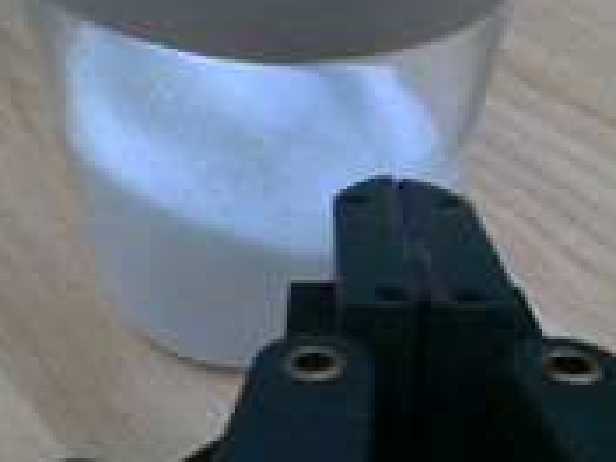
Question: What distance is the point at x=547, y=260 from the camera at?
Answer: 17.3 centimeters

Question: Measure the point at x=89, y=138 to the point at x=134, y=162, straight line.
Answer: 0.9 centimeters

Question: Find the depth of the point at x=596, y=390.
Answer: 6.8 centimeters

